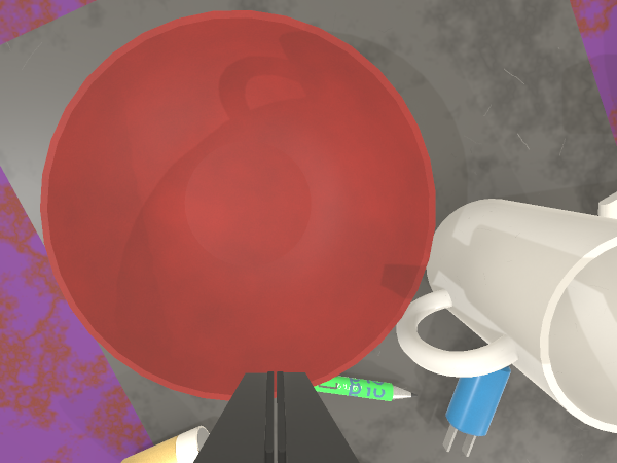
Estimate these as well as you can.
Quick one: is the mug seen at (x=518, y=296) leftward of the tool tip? no
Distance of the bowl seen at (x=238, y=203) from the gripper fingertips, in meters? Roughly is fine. 0.13 meters
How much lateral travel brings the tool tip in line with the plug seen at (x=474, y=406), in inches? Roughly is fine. right by 5 inches
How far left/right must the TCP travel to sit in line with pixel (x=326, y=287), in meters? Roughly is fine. right by 0.03 meters
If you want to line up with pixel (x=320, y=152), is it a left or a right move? right
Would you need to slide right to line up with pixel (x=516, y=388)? yes
